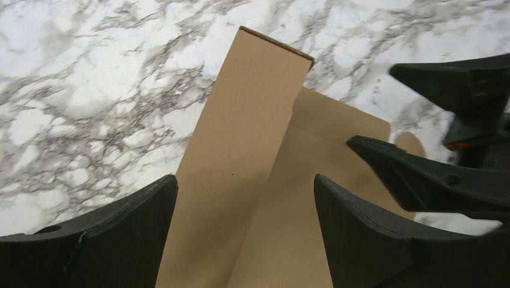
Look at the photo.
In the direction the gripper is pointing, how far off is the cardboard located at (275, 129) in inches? 1.9 inches
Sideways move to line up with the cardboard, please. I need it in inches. 0.8 inches to the right
